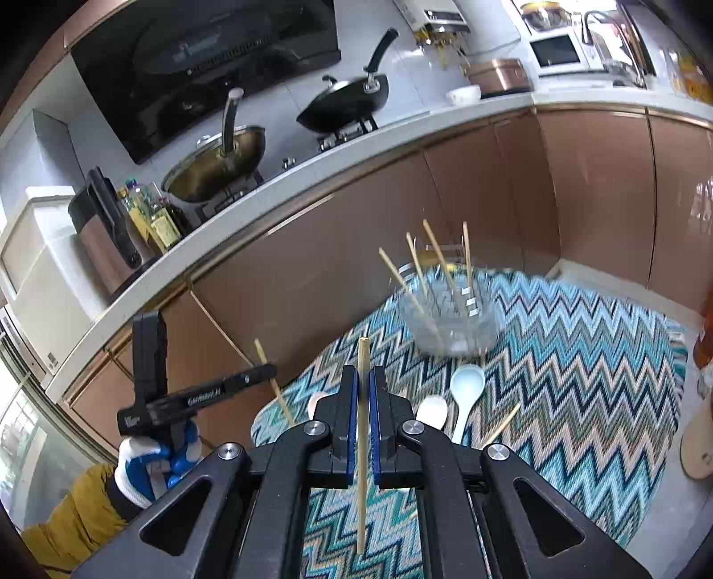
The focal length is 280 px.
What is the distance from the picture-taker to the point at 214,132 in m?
0.770

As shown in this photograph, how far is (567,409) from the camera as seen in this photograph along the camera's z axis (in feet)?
0.834

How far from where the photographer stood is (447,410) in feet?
1.134

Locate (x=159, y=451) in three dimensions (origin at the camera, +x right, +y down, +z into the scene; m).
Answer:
(-0.185, 0.135, 0.171)

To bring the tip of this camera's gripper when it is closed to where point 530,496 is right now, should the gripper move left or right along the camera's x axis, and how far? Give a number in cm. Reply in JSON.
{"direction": "right", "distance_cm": 3.9}

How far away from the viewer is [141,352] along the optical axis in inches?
7.24

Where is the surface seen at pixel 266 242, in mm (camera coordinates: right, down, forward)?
(-177, -113, 478)

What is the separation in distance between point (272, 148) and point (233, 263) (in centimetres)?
69.1

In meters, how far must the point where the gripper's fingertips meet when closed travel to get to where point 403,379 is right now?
0.315

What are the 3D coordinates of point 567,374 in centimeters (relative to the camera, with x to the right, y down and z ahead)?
(27.9, 9.7, 29.0)

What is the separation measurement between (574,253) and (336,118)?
1064mm

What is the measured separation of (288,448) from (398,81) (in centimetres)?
143.3

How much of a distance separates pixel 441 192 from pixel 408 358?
0.409 metres

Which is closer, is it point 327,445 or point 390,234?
point 327,445

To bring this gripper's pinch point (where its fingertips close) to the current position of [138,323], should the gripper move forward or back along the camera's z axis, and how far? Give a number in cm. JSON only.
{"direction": "forward", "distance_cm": 5.9}

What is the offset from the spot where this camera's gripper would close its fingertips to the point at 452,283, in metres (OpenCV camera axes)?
(0.119, -0.063, 0.223)

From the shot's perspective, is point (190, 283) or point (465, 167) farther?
point (465, 167)

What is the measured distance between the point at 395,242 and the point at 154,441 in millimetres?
567

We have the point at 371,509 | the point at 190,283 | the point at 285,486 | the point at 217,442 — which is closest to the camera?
the point at 285,486

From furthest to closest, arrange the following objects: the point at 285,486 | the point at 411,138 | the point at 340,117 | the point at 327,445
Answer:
the point at 340,117
the point at 411,138
the point at 327,445
the point at 285,486

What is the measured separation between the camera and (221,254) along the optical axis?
0.447 metres

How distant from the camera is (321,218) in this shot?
0.510m

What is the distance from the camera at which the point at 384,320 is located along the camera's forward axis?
1.859ft

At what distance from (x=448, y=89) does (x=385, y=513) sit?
166.5 cm

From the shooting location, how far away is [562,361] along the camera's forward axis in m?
0.310

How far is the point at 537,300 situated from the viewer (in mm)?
419

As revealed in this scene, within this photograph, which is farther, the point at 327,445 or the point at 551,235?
the point at 551,235
